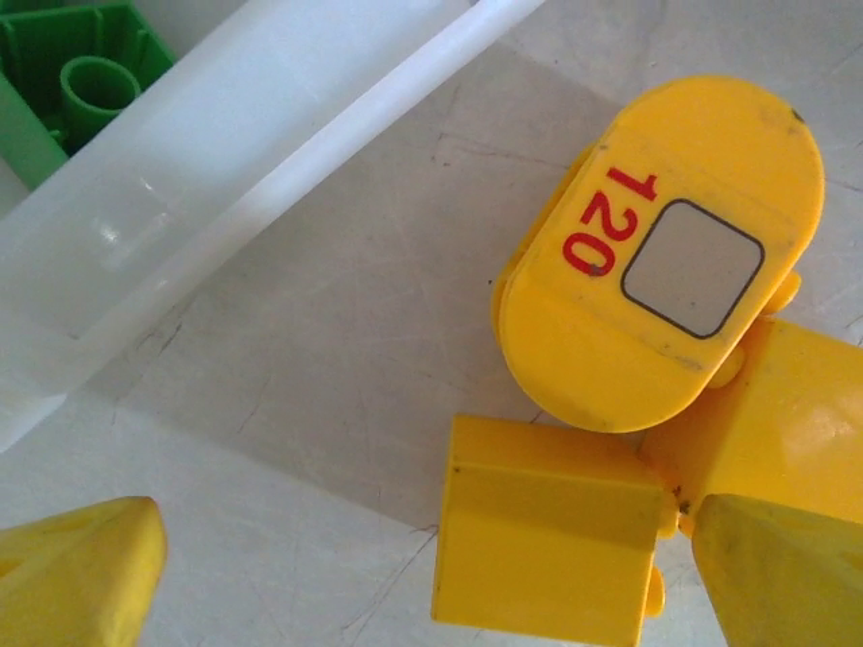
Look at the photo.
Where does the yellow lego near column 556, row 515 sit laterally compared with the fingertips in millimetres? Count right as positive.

+23

